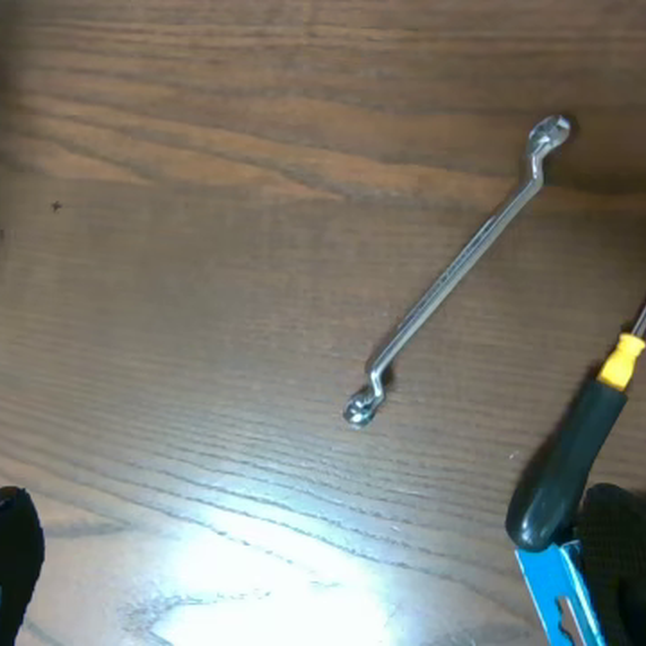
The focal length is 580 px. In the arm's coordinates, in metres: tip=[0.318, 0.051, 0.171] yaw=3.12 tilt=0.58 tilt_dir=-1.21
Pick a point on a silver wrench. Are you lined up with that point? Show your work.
Silver wrench: at (458, 270)
Going straight down, the gripper lands at: (392, 438)
Offset right in the picture ≈ 0.031 m
Offset up in the picture ≈ 0.078 m
Picture right, in the arm's axes = (cos(yaw), sin(yaw)) = (cos(3.12), sin(3.12)) = (-1.000, 0.022)
Picture up, in the arm's axes = (-sin(yaw), cos(yaw)) = (-0.022, -1.000)
Move = offset right × picture right + offset up × picture up = 0.031 × (-1.000, 0.022) + 0.078 × (-0.022, -1.000) = (-0.033, -0.077) m
New position = tip + move = (0.318, 0.051) + (-0.033, -0.077) = (0.285, -0.026) m
Distance to move = √((-0.033)² + (-0.077)²) = 0.084 m
Lined up (within 0.02 m)? 0.084 ≥ 0.02, so no
